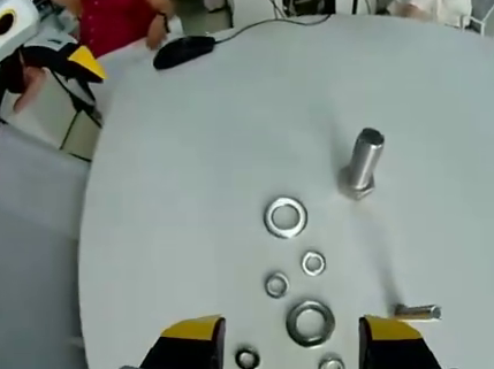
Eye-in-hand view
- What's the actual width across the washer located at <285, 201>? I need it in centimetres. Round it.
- ~4 centimetres.
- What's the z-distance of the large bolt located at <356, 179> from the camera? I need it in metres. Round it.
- ~0.19 metres.
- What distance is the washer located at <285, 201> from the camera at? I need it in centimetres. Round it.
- ~21 centimetres.
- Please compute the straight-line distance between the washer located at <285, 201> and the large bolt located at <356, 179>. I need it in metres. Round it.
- ~0.06 metres.
